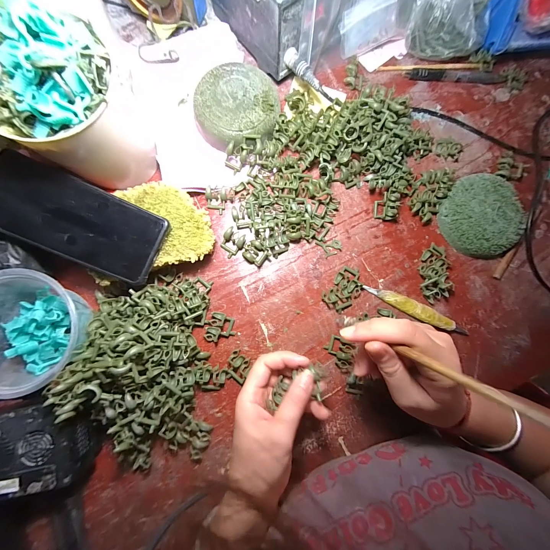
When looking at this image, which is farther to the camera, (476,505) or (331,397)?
(331,397)

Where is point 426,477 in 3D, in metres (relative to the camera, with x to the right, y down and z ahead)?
(0.130, 0.174, 0.213)

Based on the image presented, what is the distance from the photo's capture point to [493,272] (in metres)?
0.333

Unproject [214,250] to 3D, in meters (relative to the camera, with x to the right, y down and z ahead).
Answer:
(-0.076, -0.031, 0.313)

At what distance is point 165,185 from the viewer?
11.28 inches

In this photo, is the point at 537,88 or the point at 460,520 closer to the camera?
the point at 460,520

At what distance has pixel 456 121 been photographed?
0.352 meters

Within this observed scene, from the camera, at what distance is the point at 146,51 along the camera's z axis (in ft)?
1.069

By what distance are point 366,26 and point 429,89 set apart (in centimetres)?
12.2

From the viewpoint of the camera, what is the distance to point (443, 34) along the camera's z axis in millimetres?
332

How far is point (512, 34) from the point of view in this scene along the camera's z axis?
323 mm

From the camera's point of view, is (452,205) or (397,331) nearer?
(397,331)

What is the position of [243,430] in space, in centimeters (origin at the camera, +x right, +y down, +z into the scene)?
(-2.9, 14.2, 22.7)

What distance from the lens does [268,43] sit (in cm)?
29.2

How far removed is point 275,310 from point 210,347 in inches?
3.57

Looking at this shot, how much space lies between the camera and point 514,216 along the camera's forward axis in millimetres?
319

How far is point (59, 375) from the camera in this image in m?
0.232

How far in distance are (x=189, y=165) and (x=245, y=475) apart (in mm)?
333

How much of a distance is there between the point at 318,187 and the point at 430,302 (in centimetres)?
20.6

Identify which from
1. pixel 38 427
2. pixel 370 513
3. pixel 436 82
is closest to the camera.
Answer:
pixel 370 513

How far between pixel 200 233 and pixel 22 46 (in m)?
0.183

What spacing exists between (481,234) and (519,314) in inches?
4.83

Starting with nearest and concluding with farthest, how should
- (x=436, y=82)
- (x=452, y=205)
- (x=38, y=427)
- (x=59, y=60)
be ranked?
(x=59, y=60)
(x=38, y=427)
(x=452, y=205)
(x=436, y=82)
